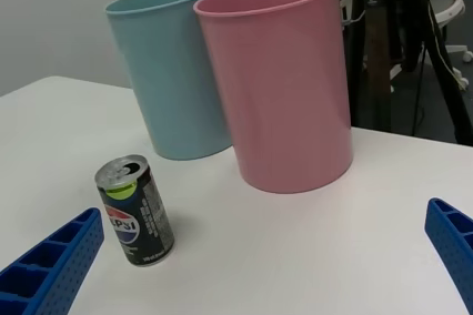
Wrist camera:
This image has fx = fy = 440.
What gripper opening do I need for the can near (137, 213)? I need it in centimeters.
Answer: ~5.2 centimeters
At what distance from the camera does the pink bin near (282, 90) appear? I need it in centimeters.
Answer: ~45.1 centimeters
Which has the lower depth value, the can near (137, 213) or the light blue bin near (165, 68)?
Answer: the can
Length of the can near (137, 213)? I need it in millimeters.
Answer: ~113 millimeters
